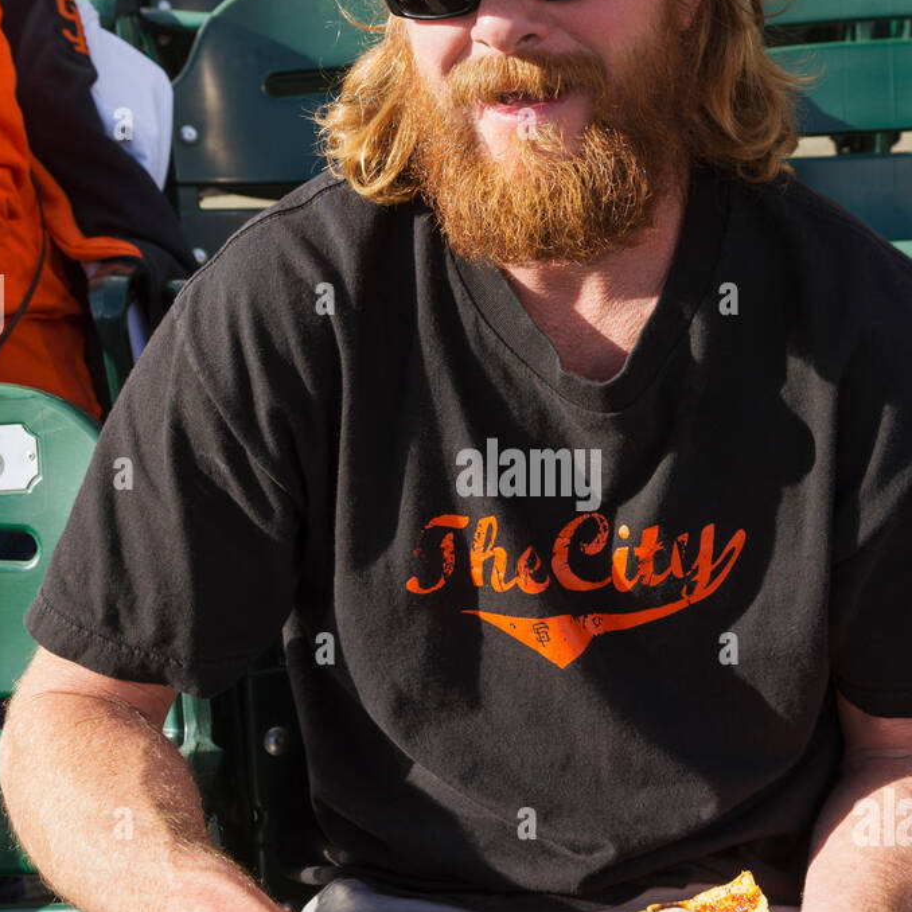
In this image, the depth of the short sleeve located at [179, 517] is roughly 1.25 m.
